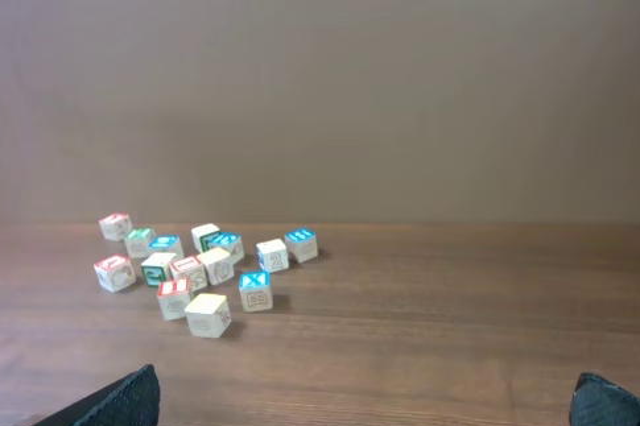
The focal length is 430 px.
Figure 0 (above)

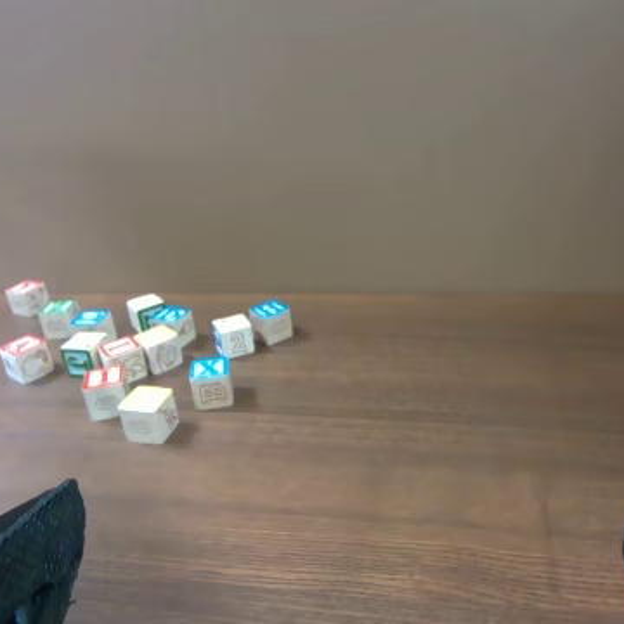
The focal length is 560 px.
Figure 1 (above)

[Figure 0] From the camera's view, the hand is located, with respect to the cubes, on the right.
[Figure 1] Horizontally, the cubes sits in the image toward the left.
